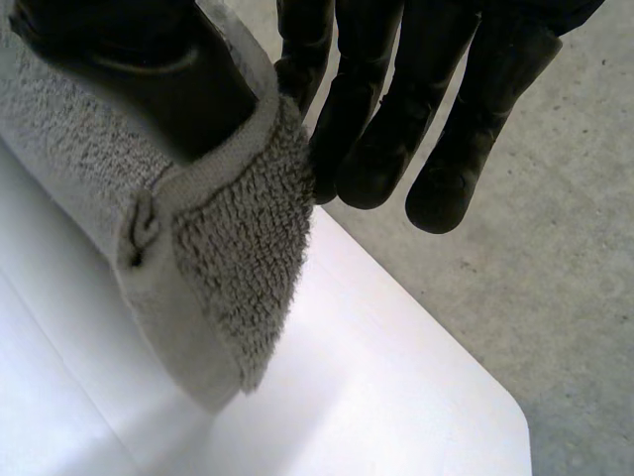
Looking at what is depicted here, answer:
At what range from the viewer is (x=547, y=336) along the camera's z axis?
61.5cm

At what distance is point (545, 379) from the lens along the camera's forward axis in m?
0.625

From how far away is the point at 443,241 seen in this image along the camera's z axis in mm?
665

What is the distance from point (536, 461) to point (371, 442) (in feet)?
1.459

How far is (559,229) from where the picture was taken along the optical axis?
0.586 m

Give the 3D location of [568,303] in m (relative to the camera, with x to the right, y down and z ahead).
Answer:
(0.392, 0.107, 0.595)

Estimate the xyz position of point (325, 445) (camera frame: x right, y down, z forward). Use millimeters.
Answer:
(11, 194, 357)

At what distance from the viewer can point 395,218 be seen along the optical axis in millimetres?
696

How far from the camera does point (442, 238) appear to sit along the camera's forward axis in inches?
26.20

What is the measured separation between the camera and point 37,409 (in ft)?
0.856

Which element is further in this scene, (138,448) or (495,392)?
(495,392)

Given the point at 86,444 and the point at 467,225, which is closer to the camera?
the point at 86,444

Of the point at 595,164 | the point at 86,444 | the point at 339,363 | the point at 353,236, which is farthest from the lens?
the point at 353,236

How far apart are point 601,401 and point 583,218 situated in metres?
0.284

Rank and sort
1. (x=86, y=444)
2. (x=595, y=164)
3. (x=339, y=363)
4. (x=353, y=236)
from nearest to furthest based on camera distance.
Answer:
(x=86, y=444) < (x=339, y=363) < (x=595, y=164) < (x=353, y=236)

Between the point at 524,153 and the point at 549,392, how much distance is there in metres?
0.385

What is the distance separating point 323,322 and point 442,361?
22.2 cm

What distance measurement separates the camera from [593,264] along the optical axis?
573 millimetres

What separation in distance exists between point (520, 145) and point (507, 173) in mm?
45

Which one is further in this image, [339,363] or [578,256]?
[578,256]

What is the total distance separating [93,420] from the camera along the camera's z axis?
0.274m

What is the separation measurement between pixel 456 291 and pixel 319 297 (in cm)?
26.7

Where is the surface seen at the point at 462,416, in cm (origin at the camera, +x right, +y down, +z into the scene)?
(19.8, 24.2, 51.7)
